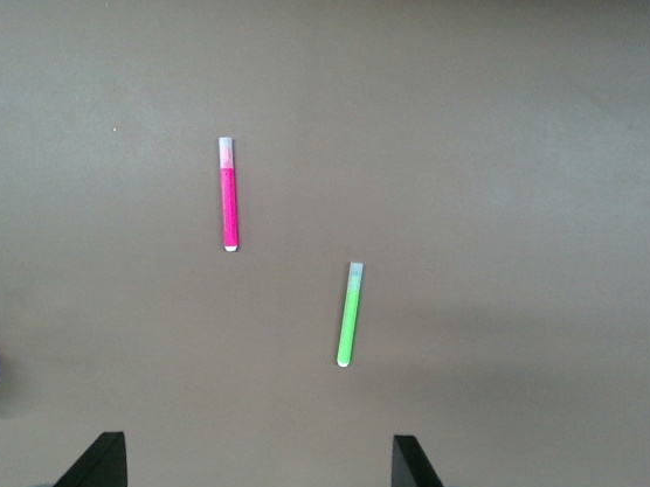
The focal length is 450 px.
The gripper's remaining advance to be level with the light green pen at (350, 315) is 39.4 centimetres.
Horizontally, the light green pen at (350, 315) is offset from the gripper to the right.
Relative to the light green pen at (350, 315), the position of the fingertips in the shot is lower.
